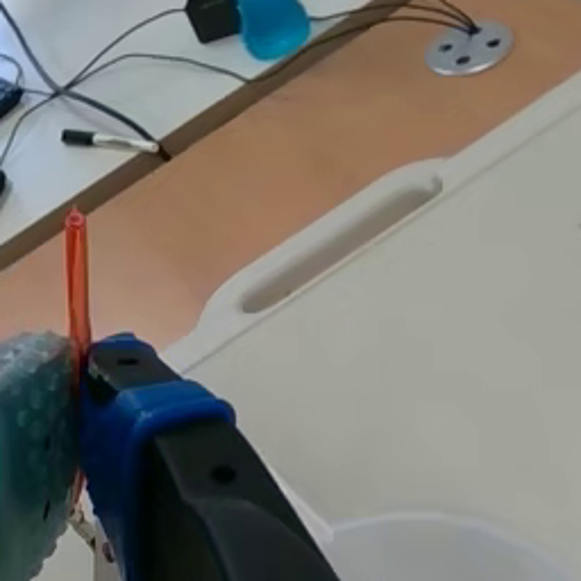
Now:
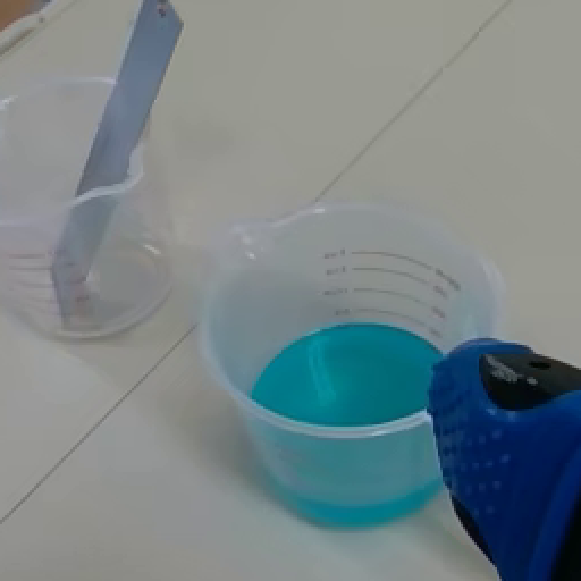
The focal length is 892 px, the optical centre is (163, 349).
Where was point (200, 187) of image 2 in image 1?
out of view
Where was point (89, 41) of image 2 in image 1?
[510, 236]
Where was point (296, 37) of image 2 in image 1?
out of view
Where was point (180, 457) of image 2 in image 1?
out of view
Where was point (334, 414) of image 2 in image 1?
out of view
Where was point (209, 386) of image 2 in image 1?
out of view
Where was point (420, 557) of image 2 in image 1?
out of view
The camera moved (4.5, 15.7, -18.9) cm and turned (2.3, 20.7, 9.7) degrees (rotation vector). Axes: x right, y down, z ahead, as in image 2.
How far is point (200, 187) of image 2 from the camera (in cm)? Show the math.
Same point in image 1: out of view, so can't triangulate
Depth ≈ 47.0 cm
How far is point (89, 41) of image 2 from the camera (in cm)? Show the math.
Same point in image 1: (510, 236)
Lens distortion: small
With the camera's turn undone = (510, 236) rotated by (-2.3, -20.7, -9.7) degrees = (153, 252)
Shift in y = 252 - 41 = 211 px
Pixels from centre = 252 - 349 = -97 px
Depth = (focal length · move down - pixels from centre · move ahead) / shift = (892 · 15.7 - (-97) · (-18.9)) / 211 = (14004.4 - 1833.3) / 211 = 12171.1 / 211 = 57.7 cm
